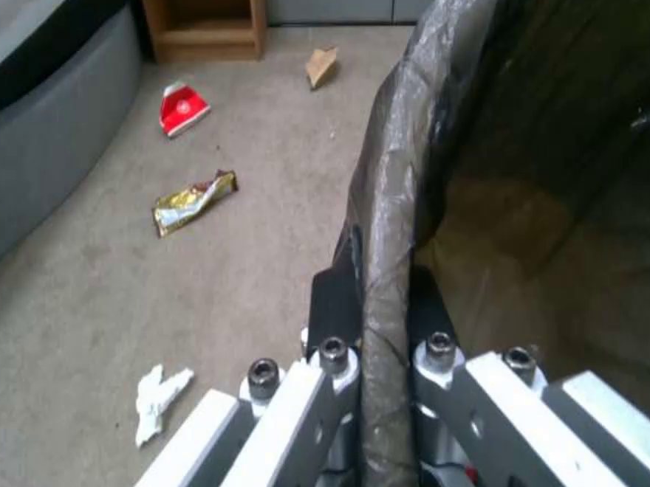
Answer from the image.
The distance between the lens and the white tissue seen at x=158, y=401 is 551 mm.
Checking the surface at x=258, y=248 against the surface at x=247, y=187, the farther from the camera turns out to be the surface at x=247, y=187.
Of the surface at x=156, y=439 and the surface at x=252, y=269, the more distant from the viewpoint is the surface at x=252, y=269.
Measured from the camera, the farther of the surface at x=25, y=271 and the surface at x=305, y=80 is the surface at x=305, y=80.
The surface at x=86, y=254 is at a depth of 768 mm.
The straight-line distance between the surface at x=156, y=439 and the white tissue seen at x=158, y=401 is 45 mm.
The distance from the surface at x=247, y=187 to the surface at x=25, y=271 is 465 mm.
